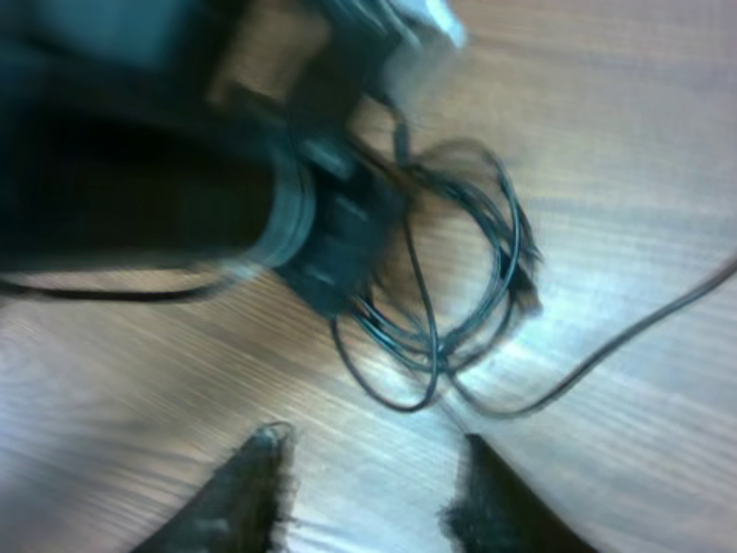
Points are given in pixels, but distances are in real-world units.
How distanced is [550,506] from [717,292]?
169 mm

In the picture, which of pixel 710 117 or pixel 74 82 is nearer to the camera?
pixel 74 82

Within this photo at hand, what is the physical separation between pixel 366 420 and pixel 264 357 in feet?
0.302

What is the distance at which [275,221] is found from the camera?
0.194 m

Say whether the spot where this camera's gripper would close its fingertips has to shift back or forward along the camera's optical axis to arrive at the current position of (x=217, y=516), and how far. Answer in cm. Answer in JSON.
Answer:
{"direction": "back", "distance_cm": 3.2}

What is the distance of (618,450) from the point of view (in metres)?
0.302

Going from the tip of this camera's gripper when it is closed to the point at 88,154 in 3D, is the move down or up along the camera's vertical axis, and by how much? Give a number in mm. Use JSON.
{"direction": "up", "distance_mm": 66}

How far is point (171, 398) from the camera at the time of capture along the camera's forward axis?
397mm

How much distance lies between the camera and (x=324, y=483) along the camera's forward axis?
0.350 m

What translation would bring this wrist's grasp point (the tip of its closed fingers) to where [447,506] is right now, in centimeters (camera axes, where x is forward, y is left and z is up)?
(23.0, -5.0, -11.6)

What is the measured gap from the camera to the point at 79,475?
16.09 inches

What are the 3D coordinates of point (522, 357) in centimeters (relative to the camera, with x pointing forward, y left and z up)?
(32.9, -10.3, -5.3)

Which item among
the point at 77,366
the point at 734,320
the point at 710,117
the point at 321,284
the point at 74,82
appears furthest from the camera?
the point at 77,366

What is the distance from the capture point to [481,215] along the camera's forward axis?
35.4 cm

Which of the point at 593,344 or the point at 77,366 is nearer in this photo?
the point at 593,344

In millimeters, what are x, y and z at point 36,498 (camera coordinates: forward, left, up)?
(416, 275, -184)

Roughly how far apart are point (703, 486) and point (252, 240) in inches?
11.56

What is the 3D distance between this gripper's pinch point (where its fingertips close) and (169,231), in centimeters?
10.1

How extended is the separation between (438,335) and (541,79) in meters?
0.202

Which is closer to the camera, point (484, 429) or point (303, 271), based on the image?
point (303, 271)

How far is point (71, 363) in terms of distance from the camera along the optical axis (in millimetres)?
432

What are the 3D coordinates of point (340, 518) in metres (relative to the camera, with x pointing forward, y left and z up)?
(0.343, 0.019, -0.166)

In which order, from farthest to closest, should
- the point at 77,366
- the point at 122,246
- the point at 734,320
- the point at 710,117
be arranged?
the point at 77,366, the point at 710,117, the point at 734,320, the point at 122,246

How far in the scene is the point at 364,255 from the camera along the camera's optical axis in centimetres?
21.2

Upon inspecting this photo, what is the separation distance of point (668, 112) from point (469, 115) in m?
0.135

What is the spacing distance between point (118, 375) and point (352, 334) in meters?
0.205

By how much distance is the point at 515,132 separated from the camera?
359mm
